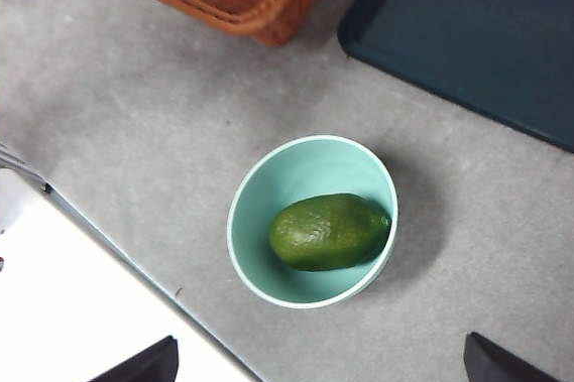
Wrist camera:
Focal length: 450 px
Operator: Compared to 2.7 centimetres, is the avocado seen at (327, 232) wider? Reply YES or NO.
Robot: YES.
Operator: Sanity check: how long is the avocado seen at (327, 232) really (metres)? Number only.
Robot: 0.084
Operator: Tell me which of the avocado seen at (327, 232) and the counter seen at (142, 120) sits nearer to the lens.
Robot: avocado
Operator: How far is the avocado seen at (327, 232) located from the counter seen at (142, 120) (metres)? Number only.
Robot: 0.267
